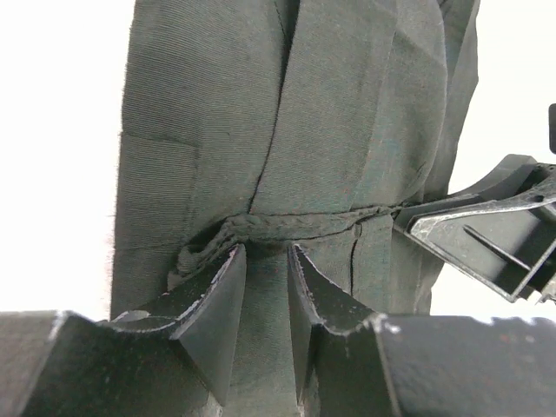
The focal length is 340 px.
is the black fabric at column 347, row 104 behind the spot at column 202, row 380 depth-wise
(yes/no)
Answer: Yes.
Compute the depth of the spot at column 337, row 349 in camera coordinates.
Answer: ~4.4 centimetres.
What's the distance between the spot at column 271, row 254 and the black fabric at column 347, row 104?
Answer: ~7.7 centimetres.
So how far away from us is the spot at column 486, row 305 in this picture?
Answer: ~47.9 centimetres.
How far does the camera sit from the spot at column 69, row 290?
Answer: ~11.1 centimetres.
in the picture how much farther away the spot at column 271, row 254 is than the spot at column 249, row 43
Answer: ~3.0 centimetres.
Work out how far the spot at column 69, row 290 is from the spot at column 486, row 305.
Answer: ~53.0 centimetres.
